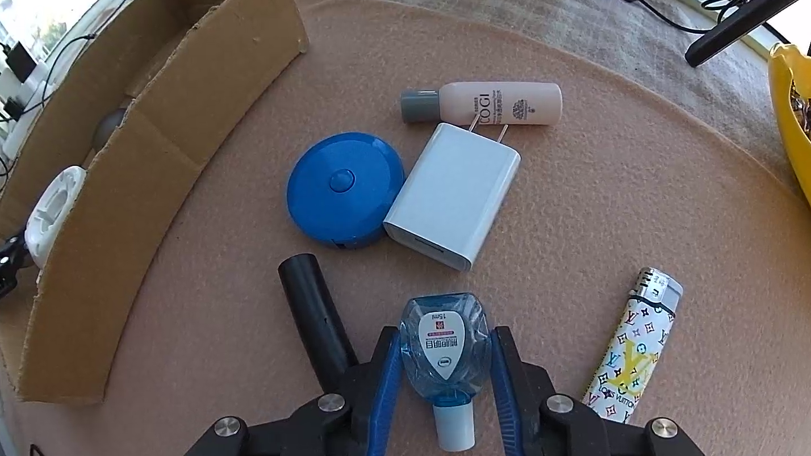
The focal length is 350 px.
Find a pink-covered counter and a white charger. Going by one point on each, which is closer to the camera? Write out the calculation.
Pink-covered counter: pixel (642, 170), depth ≈ 15.1 cm
White charger: pixel (458, 201), depth ≈ 12.1 cm
Depths: 12.1 < 15.1
Answer: white charger
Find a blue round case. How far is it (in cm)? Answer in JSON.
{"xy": [344, 187], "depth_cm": 13.2}
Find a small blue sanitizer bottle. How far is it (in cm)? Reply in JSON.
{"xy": [444, 349], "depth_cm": 10.3}
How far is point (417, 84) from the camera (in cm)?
16.5
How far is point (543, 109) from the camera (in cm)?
14.2
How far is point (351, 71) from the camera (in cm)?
16.9
